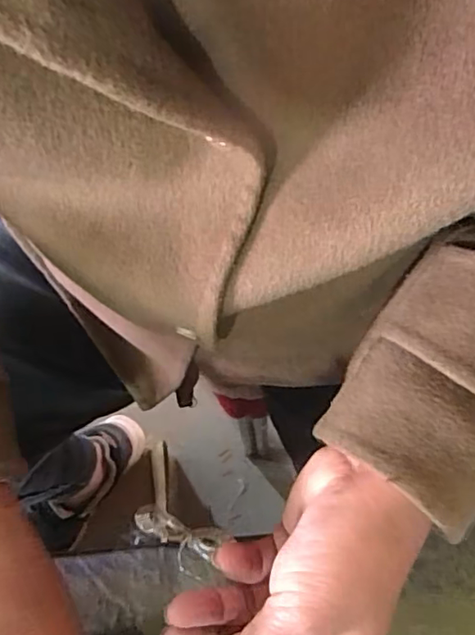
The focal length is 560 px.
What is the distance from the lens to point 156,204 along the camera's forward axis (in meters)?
0.249

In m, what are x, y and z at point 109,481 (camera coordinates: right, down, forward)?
(-0.168, 0.218, 0.743)

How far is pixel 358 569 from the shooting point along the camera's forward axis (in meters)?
0.198

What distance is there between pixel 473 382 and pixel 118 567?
0.672 ft

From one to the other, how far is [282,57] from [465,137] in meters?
0.061

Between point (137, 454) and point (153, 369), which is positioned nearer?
point (153, 369)

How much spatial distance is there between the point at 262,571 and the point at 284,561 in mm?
40

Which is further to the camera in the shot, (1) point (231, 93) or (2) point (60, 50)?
(1) point (231, 93)

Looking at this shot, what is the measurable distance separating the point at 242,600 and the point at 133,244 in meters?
0.166

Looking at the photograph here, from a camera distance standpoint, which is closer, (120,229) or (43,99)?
(43,99)

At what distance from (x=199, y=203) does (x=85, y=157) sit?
0.047 meters

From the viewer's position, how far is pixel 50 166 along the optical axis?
0.727ft

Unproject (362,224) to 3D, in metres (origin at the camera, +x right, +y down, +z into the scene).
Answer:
(0.045, -0.033, 0.202)

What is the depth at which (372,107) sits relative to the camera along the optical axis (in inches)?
7.73

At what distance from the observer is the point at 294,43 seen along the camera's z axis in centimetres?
17.4

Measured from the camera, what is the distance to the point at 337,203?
208mm

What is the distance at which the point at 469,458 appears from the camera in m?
0.204

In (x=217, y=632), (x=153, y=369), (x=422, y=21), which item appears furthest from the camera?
(x=153, y=369)

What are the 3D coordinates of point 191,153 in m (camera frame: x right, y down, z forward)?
(-0.017, -0.062, 0.224)

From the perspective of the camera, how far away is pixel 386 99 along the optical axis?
19.2 cm

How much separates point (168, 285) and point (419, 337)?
4.38 inches

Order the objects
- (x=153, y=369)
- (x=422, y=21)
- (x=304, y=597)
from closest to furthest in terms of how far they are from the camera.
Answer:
(x=422, y=21) < (x=304, y=597) < (x=153, y=369)

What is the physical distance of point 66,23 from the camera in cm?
14.1
